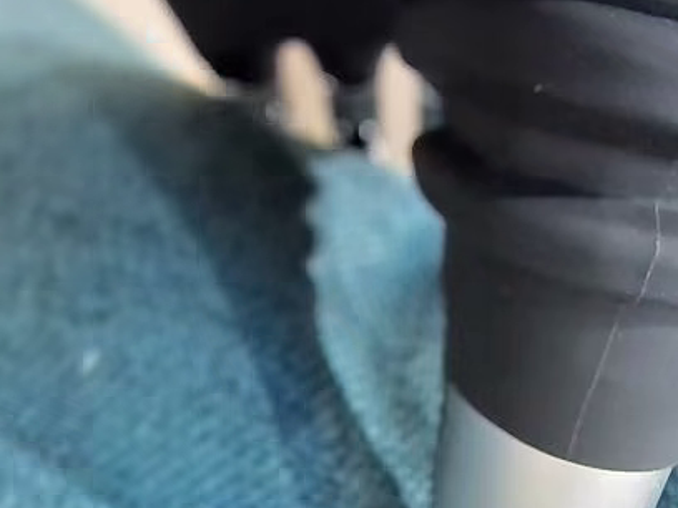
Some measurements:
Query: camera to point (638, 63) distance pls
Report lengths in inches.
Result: about 2.0 inches
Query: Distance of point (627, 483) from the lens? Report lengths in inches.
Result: about 2.3 inches
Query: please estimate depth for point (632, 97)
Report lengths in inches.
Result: about 2.0 inches
